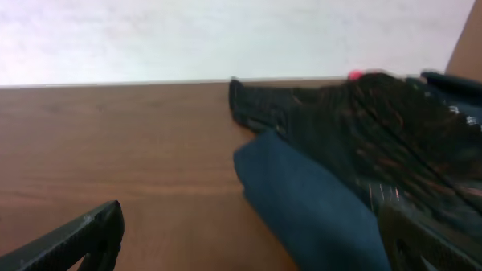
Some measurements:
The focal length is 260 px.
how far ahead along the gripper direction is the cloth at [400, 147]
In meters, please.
The approach-axis offset between the TCP and the cloth at [400, 147] is 0.24 meters.

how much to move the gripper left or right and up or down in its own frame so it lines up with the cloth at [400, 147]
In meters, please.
The sideways and vertical offset from the gripper's axis to the cloth at [400, 147] is 0.20 meters right and 0.10 meters down.

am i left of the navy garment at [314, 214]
yes

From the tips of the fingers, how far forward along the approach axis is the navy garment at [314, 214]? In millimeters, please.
The fingertips would draw even with the navy garment at [314, 214] after a forward move of 122 millimeters.

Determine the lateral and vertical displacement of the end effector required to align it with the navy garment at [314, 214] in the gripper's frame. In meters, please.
In the end effector's frame, pointing the fingers straight at the navy garment at [314, 214] calls for a shift of 0.06 meters right and 0.11 meters down.

